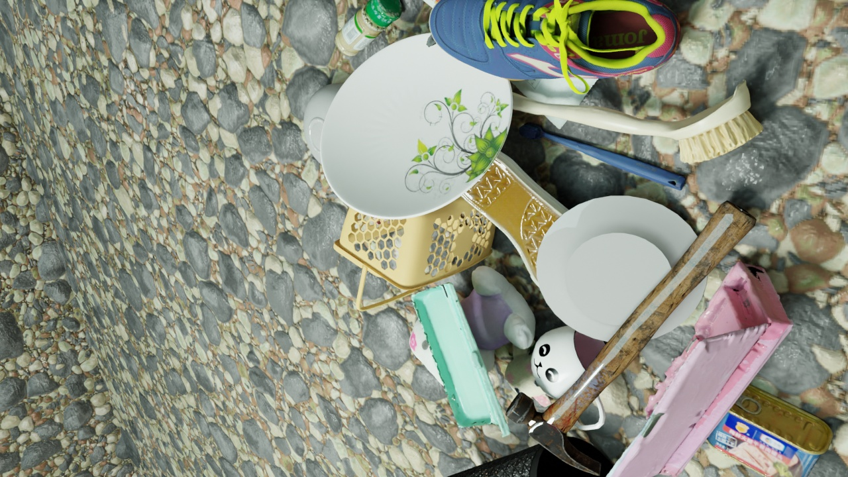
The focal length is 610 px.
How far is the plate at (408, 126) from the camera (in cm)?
67.7
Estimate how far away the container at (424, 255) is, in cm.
75.7
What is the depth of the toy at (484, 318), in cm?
82.6
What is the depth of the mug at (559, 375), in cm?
71.7
